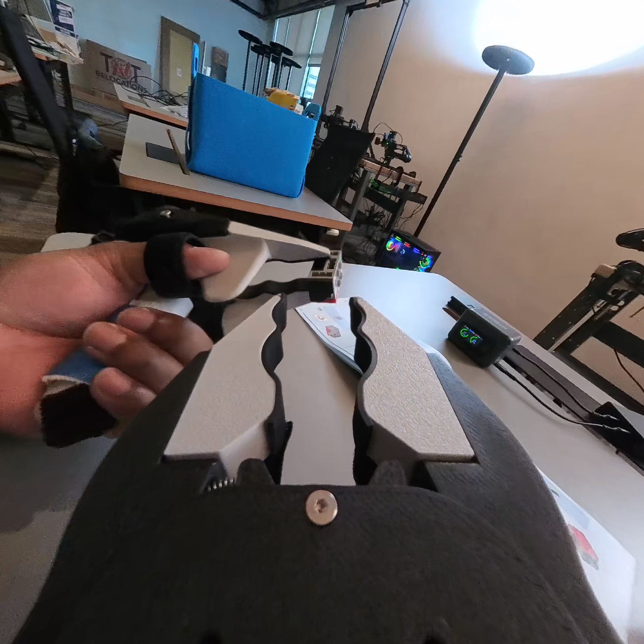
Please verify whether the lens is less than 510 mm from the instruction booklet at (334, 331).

Yes.

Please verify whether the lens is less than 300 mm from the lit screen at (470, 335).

No.

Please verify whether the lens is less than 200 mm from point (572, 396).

No.

